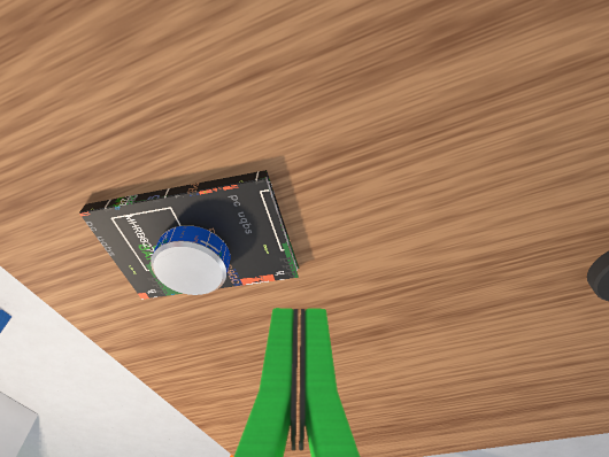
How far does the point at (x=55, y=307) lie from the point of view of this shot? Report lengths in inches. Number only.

23.4

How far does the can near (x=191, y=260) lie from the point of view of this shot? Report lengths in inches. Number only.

17.9

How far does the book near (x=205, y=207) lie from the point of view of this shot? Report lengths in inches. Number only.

17.8

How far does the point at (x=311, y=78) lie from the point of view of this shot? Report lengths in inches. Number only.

14.9

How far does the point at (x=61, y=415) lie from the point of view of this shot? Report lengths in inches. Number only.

82.5

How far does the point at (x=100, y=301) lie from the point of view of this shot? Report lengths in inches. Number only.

23.0

